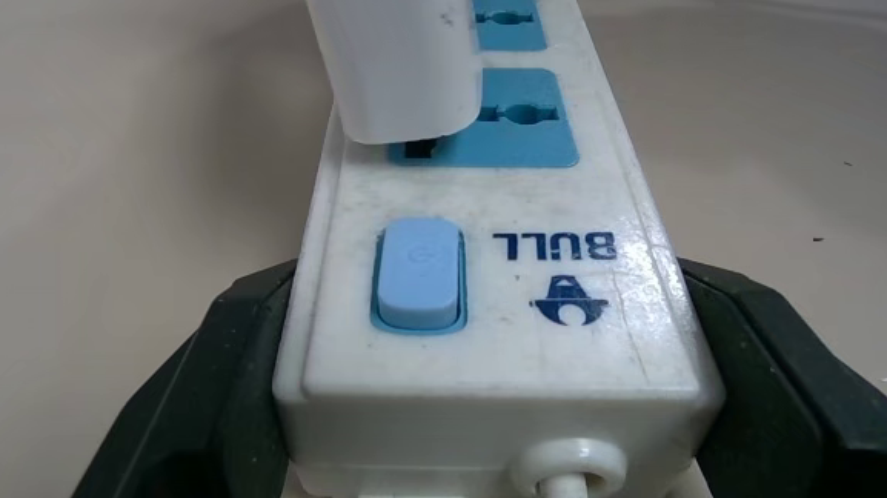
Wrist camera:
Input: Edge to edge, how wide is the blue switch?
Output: 12 mm
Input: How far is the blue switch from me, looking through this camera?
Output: 81 mm
